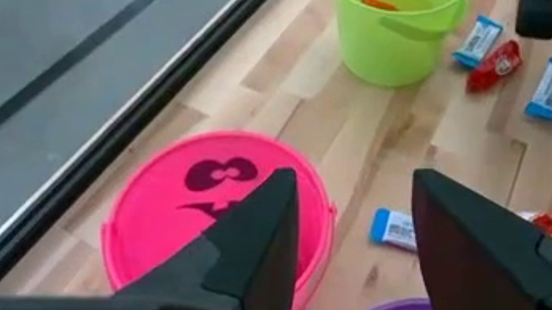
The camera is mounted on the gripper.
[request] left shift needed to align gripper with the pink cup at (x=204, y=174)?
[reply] yes
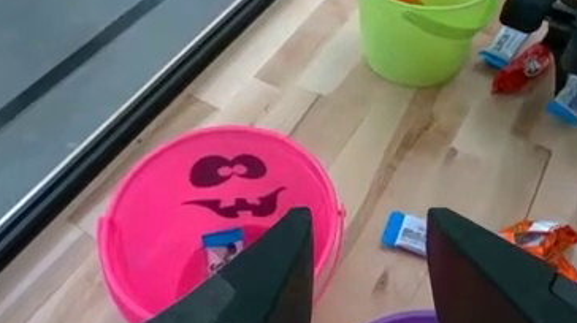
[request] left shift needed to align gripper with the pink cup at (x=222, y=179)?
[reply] yes
